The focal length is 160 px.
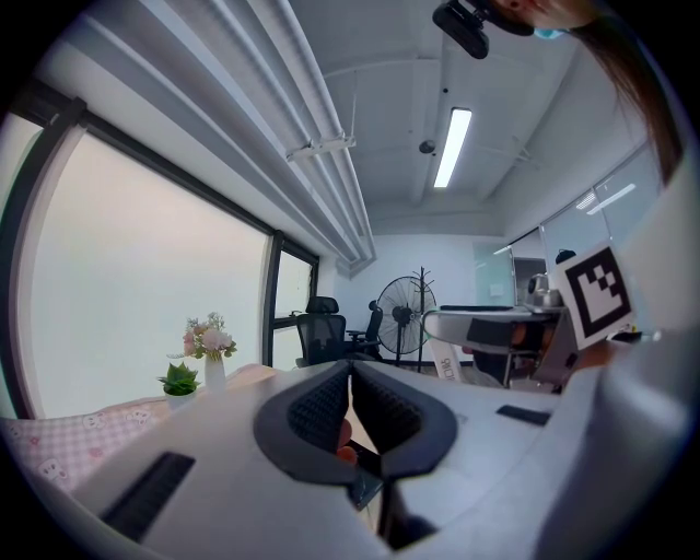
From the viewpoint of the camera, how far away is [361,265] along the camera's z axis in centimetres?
326.9

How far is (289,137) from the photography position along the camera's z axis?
2.320 ft

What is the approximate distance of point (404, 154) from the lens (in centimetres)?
210.0

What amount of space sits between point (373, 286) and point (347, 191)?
2.130 meters

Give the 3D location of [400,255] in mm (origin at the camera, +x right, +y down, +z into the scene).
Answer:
(992, -499, 3133)

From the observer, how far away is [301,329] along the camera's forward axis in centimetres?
149.4

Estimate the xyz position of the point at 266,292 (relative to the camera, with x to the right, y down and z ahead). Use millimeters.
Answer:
(-770, 109, 1416)

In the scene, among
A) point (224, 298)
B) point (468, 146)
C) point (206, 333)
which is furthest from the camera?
point (468, 146)

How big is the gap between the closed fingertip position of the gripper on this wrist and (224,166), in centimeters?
106.8

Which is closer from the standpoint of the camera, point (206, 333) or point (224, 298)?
point (206, 333)

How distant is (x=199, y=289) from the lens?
0.835 metres

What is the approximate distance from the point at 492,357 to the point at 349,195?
1.418m

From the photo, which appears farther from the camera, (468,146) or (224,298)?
(468,146)

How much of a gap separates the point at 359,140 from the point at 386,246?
76.37 inches

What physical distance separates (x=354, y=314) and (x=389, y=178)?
8.607 feet

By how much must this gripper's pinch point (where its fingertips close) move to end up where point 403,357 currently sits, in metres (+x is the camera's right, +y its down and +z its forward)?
(0.989, 1.393, 2.765)

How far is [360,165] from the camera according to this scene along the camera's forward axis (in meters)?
2.395

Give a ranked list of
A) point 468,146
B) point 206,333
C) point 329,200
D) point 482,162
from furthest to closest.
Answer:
point 482,162 > point 468,146 > point 329,200 > point 206,333

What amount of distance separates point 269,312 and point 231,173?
1.126 metres

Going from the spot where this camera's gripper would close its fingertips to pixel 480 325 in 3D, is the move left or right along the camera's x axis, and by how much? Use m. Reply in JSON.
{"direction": "right", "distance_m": 0.095}

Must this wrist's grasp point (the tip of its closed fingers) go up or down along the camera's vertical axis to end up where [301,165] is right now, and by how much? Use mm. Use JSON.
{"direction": "up", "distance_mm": 808}

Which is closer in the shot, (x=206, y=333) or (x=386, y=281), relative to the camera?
(x=206, y=333)

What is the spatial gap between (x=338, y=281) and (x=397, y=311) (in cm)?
123.0

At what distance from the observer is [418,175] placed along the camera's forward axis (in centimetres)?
237.8

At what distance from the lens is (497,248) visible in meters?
2.712

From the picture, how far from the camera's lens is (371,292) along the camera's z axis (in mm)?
3135

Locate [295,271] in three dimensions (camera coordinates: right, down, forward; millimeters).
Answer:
(-657, -109, 1935)
